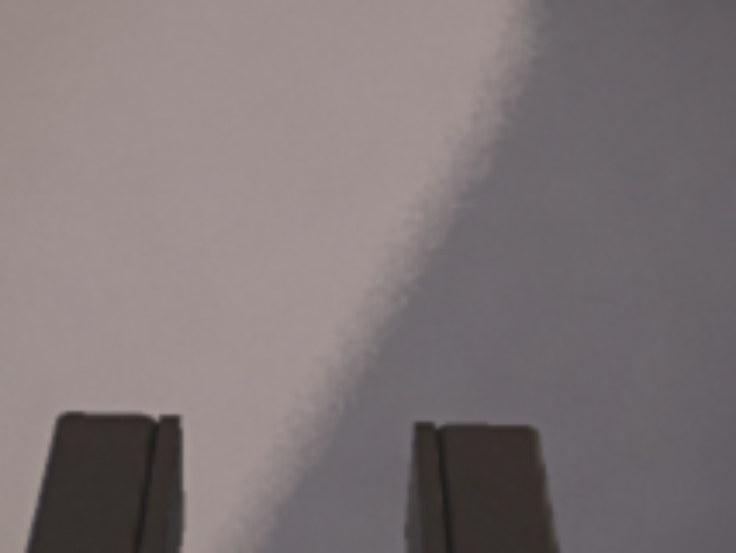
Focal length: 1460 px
> Can you tell how far point (437, 281) is from the camera?
34.3 cm
> What's the camera's distance to the bin at (316, 205)?
34.3 cm
> Tell me how far it is between the bin at (316, 205) and point (437, 281).
3.3 cm
> What is the true 3D distance from point (205, 77) to point (88, 340)?
7.0 cm
> Point (578, 267) is how far from the camera?
33.9 cm
> What is the depth value of point (205, 77)?
34.1 cm
> Point (171, 385) is how far from point (578, 267)?
10.1 cm
> Find the depth of point (88, 340).
35.3 cm
